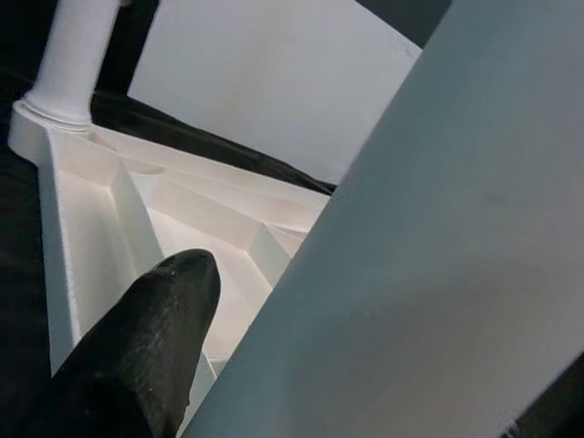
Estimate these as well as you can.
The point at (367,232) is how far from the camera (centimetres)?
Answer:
approx. 6.7 centimetres
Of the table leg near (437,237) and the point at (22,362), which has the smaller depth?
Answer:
the table leg near (437,237)
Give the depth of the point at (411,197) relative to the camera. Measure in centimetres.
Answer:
approx. 6.3 centimetres
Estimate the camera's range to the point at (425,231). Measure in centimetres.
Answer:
approx. 6.2 centimetres
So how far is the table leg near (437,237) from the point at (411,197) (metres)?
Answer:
approx. 0.008 metres
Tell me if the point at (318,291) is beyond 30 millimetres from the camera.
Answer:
yes
